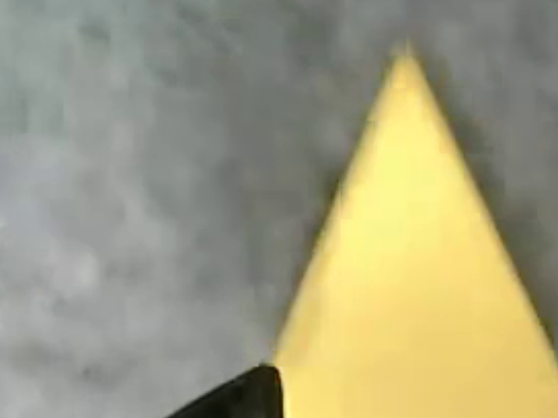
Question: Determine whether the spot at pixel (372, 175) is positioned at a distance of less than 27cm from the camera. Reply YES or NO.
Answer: YES

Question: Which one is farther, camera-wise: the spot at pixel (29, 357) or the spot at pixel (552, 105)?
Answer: The spot at pixel (29, 357) is further away.

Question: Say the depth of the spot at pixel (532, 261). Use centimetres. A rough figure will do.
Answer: It's 13cm away.

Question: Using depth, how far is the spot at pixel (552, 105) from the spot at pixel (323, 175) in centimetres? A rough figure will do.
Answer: About 3cm.

